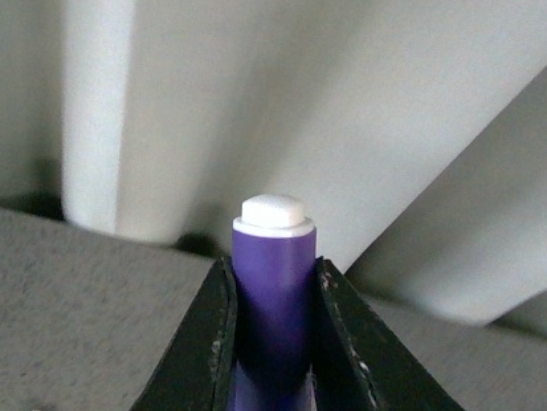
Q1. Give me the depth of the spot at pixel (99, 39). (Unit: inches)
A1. About 9.3in

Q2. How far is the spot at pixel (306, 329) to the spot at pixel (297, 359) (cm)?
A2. About 0.5cm

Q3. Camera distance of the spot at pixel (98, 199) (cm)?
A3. About 36.1cm

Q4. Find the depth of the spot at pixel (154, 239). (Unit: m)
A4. About 0.418m

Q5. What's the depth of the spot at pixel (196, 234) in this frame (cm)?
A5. About 42.2cm

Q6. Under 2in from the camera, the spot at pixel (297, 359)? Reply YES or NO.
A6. NO

